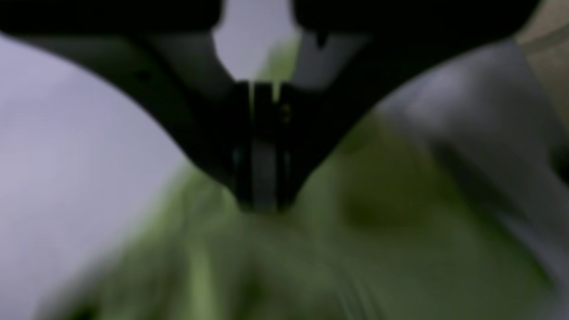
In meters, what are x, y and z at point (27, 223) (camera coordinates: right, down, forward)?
(-0.150, 0.037, 0.177)

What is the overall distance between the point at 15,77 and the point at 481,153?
0.940 ft

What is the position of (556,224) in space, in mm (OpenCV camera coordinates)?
(192, 46, 243)

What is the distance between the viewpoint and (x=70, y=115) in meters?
0.175

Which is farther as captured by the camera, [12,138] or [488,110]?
[488,110]

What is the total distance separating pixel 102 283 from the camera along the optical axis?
0.185 m

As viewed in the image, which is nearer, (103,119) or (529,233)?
(103,119)

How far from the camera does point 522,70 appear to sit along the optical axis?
0.223 meters

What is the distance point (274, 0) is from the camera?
185mm

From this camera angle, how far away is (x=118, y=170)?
18.3 centimetres

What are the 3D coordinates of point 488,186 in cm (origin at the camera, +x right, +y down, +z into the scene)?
(13.6, 1.8, 22.9)

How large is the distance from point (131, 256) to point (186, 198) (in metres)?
0.048

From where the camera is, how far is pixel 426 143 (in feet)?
0.714

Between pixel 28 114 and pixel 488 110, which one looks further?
pixel 488 110

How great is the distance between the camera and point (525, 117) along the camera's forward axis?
0.751 feet

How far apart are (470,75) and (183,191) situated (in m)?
0.196

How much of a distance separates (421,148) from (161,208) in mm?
171

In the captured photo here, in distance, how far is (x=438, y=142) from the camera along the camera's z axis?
21.9 centimetres

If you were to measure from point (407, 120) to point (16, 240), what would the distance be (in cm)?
24.9

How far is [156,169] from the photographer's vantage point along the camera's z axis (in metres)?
0.188

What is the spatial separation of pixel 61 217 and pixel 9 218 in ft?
0.092
